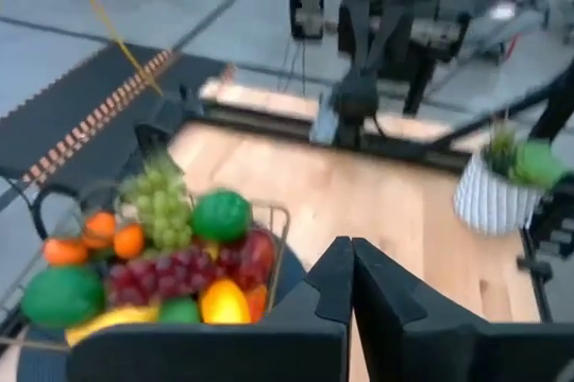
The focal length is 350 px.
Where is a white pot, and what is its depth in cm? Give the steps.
Position in the image: (494, 205)
Endpoints: (460, 181), (529, 222)
Span in pixels = √((529 - 460)² + (222 - 181)²) = 80 px
Real span ≈ 14.6 cm
Depth = focal length × real span / span in pixels = 350 × 14.6 / 80 = 63.9 cm
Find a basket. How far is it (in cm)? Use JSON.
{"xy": [270, 212], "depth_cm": 62.4}
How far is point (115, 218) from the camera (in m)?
0.424
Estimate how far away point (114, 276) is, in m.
0.328
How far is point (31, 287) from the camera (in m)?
0.355
